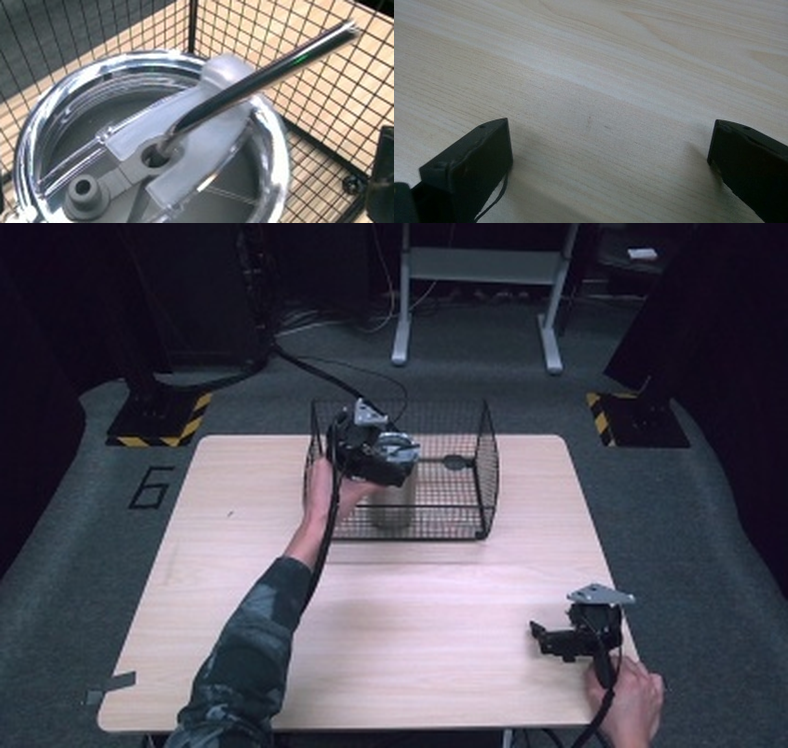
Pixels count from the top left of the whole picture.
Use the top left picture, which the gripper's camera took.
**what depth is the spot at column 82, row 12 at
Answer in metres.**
Approx. 1.411 m.

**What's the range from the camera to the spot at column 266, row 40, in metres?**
Approx. 0.422 m.

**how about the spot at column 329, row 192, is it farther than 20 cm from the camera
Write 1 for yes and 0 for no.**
1

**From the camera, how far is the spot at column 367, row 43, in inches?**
Approx. 16.7 in.

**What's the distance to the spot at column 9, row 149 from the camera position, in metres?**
Approx. 0.315 m.

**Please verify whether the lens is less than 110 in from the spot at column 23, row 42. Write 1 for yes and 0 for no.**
1

